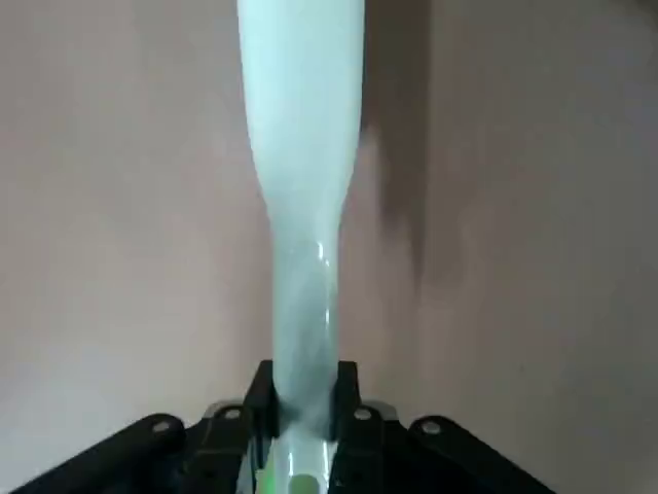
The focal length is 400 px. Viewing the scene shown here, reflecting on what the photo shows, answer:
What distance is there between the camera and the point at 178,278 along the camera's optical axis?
277mm

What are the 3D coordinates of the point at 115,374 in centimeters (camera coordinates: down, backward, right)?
(10.7, -35.0, -19.0)

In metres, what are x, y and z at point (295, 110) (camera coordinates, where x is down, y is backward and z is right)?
(-0.041, -0.116, -0.010)

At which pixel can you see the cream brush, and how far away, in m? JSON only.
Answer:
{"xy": [304, 206], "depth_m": 0.124}

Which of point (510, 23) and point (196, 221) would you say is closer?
point (510, 23)

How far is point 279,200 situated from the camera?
12.4cm

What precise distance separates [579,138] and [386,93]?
93mm

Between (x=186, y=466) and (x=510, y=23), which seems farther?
(x=510, y=23)

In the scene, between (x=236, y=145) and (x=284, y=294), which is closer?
(x=284, y=294)

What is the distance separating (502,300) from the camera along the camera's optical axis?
0.237 meters

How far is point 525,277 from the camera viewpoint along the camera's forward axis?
0.227 m

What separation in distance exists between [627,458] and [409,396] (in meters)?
0.159

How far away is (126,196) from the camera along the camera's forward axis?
0.822 feet

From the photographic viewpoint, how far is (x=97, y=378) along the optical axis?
359mm

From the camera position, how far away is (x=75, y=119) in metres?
0.230

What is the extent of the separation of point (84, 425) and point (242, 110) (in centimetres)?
37.9

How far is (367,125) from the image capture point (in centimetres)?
20.1

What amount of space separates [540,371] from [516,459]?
95mm
